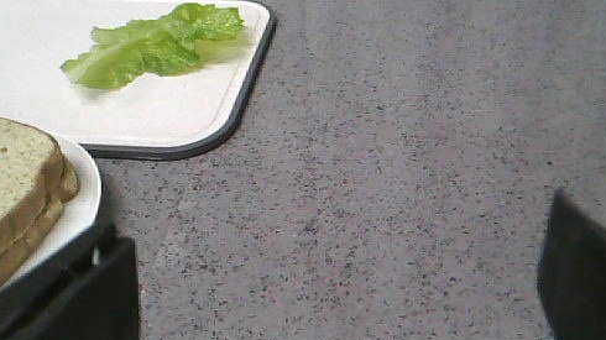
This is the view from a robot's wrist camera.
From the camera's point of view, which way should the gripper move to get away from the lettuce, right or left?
right
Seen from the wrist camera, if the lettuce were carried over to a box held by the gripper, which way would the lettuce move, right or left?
right
